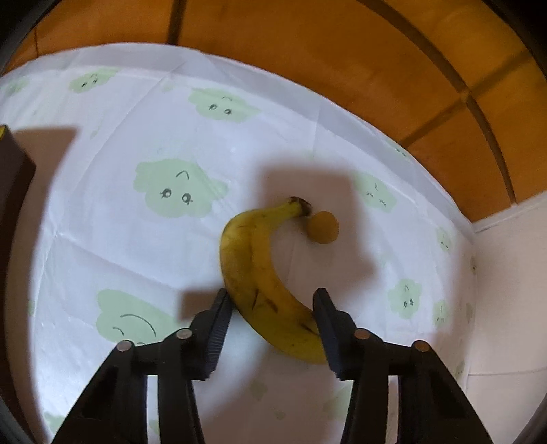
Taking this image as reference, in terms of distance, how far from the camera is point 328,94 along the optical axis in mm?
234

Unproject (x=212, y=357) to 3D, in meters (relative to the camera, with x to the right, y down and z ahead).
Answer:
(-0.024, 0.049, 0.074)

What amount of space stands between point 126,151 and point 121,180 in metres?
0.026

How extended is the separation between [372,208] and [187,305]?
0.191 m

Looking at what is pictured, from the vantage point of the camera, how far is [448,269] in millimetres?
249

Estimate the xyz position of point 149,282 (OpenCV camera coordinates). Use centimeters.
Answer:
(-7.5, 2.7, 11.2)

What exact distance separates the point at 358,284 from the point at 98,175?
0.745ft

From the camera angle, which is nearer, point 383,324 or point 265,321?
point 265,321

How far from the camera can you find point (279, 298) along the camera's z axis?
10.8 centimetres

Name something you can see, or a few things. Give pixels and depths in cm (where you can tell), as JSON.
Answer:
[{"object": "small round tan fruit", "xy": [323, 226], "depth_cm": 14.8}, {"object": "yellow banana", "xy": [259, 279], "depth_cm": 10.7}, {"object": "box", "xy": [13, 170]}, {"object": "white wall", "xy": [505, 273]}]

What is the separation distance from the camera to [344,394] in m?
0.136

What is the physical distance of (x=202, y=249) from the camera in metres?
0.130

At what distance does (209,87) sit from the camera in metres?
0.163

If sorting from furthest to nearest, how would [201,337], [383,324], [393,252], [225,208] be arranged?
1. [393,252]
2. [383,324]
3. [225,208]
4. [201,337]

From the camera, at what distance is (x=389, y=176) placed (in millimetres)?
230

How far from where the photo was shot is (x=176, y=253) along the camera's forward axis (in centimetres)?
12.3

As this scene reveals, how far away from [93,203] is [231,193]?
0.104 m

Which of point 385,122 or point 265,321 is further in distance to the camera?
point 385,122
